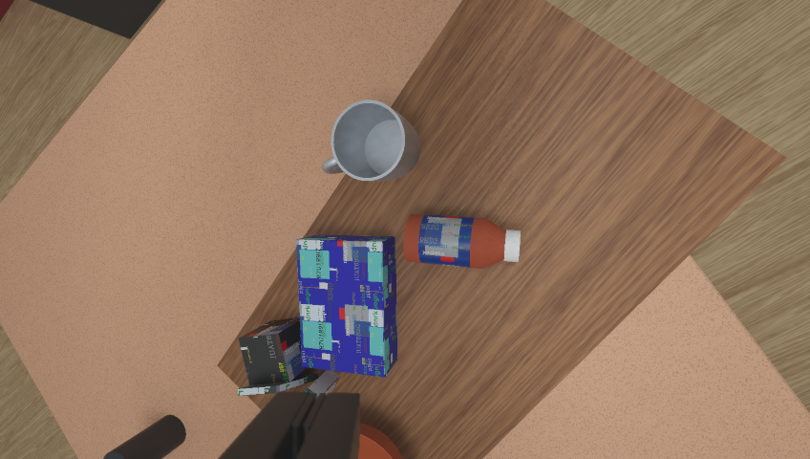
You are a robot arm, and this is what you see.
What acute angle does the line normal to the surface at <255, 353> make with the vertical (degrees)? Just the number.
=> 0
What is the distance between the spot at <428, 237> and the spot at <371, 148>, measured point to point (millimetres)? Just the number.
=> 124
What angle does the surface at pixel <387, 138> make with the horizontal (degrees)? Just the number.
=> 0
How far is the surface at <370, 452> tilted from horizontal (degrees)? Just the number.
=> 0
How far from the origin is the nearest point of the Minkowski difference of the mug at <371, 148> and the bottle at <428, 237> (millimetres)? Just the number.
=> 39
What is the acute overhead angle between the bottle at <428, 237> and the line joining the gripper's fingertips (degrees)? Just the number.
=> 2
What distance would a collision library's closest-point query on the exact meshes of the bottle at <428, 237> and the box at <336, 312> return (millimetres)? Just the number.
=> 22
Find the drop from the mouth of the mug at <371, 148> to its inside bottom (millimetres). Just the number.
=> 68
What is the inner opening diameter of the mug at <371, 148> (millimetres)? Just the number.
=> 66
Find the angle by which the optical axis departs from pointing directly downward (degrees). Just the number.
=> 17
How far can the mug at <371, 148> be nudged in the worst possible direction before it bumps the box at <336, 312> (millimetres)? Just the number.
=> 60
